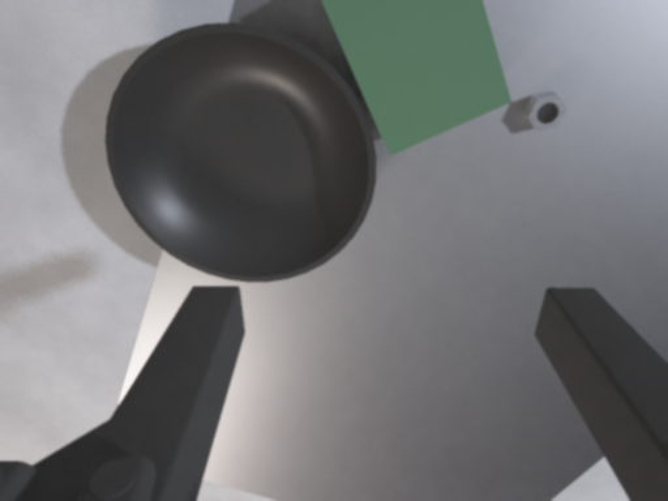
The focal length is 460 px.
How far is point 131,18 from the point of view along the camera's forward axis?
0.174 m

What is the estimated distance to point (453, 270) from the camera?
8.92 inches

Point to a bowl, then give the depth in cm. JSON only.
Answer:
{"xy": [240, 151], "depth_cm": 19.5}

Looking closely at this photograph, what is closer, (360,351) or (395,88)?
(395,88)

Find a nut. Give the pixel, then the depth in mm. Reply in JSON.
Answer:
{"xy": [552, 116], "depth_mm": 184}

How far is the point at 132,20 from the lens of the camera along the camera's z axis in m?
0.174

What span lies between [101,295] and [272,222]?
0.348 feet

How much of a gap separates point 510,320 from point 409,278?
2.39 inches

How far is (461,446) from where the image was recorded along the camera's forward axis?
11.63 inches

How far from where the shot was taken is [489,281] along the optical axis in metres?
0.229

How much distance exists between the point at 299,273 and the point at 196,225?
51 millimetres

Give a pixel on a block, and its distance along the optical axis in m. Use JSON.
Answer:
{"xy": [420, 64], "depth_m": 0.156}

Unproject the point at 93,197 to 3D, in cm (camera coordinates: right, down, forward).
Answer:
(-11.1, -2.4, 21.3)

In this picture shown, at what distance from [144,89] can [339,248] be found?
0.097 metres

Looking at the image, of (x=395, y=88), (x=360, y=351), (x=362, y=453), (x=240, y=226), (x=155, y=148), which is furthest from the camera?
(x=362, y=453)

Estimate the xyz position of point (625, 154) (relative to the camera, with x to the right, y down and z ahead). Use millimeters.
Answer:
(123, -40, 194)

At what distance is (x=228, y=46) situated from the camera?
0.164m

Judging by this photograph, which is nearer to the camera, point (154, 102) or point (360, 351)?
point (154, 102)

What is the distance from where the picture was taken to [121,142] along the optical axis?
7.06 inches

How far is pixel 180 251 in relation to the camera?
0.202 metres
